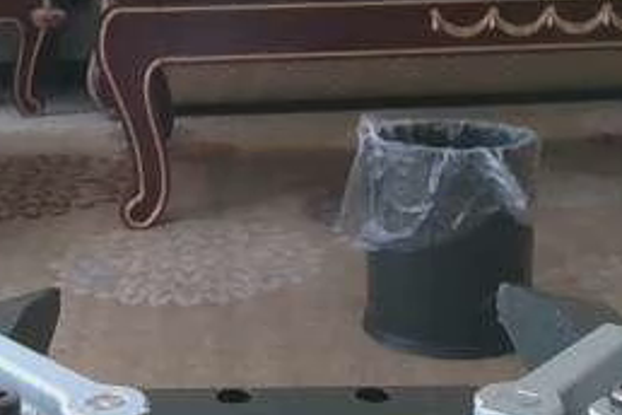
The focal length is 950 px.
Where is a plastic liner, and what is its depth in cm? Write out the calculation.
Position in the image: (430, 182)
Endpoints: (347, 182), (533, 190)
Size in pixels = √((533 - 347)² + (190 - 182)²) = 186 px
Actual size ≈ 22.5 cm
Depth = focal length × actual size / size in pixels = 950 × 22.5 / 186 = 114.9 cm
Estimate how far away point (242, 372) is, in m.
1.132
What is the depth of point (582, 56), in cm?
274.6
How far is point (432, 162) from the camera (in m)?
1.151
